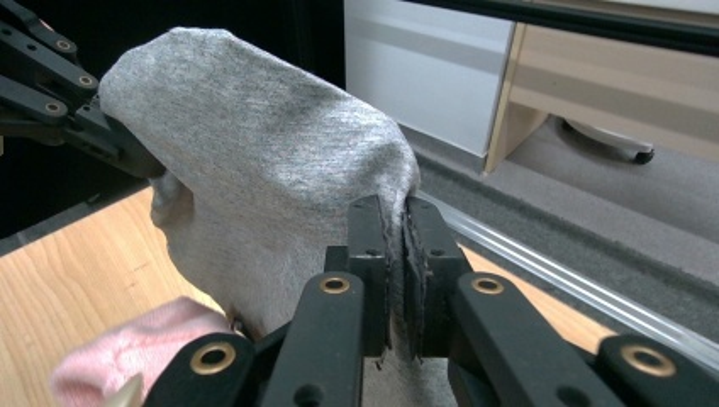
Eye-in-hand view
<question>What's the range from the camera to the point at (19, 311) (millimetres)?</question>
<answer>The depth is 400 millimetres.</answer>
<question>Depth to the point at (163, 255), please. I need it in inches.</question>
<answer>The point at (163, 255) sits about 17.8 inches away.</answer>
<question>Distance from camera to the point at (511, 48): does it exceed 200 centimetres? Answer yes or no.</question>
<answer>no</answer>
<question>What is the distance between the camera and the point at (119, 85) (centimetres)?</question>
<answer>Looks like 15.7 centimetres.</answer>
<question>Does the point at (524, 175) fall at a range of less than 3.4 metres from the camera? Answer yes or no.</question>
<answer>yes</answer>
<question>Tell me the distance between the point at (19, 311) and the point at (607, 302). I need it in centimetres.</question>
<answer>~125.5 centimetres</answer>
